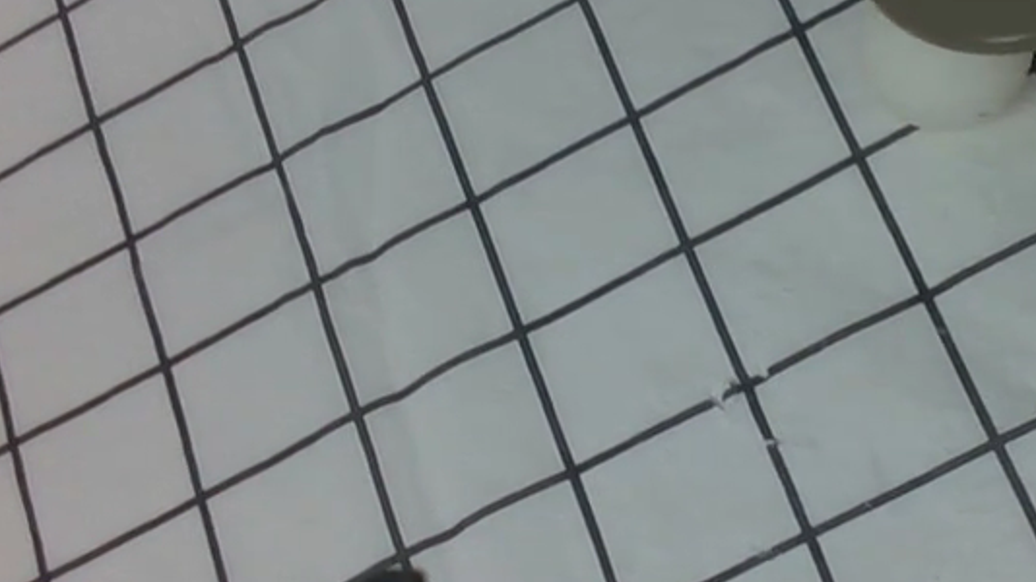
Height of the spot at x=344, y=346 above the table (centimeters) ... 0.0
